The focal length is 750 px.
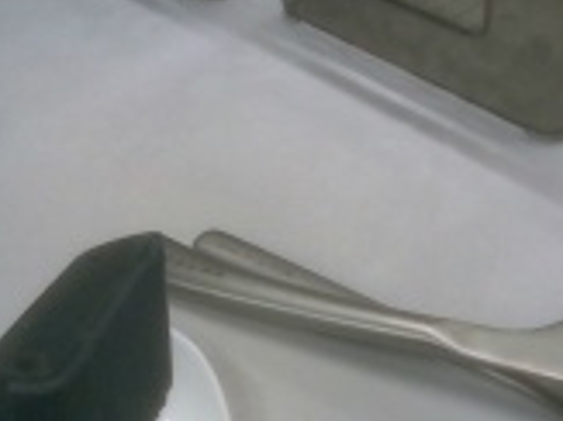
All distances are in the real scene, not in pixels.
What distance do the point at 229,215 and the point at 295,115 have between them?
0.190 ft

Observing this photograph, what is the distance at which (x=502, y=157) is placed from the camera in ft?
0.876

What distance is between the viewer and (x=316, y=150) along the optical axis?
281 millimetres

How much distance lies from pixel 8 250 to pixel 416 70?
0.549 ft

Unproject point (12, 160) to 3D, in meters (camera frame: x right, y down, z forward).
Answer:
(-0.103, -0.019, 0.297)

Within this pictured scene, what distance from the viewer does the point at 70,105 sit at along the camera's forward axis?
12.56 inches

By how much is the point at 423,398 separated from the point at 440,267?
0.048 metres

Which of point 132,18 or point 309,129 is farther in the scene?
point 132,18

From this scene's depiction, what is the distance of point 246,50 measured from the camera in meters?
0.335

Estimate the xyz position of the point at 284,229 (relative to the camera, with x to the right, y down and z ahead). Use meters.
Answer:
(0.002, 0.007, 0.253)

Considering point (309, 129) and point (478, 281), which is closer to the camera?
point (478, 281)

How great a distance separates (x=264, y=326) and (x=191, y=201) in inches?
2.46

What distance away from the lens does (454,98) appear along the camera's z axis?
0.294 metres

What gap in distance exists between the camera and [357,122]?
290 mm

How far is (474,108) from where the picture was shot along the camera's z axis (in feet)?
0.944

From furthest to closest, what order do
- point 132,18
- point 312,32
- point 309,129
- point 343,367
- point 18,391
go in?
point 132,18
point 312,32
point 309,129
point 343,367
point 18,391

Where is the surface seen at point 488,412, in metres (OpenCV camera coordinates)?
(0.056, 0.054, 0.197)

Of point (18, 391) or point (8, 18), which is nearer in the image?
point (18, 391)

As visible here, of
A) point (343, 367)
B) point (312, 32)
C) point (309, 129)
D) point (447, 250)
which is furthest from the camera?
point (312, 32)

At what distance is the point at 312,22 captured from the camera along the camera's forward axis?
337 mm

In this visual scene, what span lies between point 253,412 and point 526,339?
0.078 metres

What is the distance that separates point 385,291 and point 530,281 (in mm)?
45

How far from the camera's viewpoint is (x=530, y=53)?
251 mm
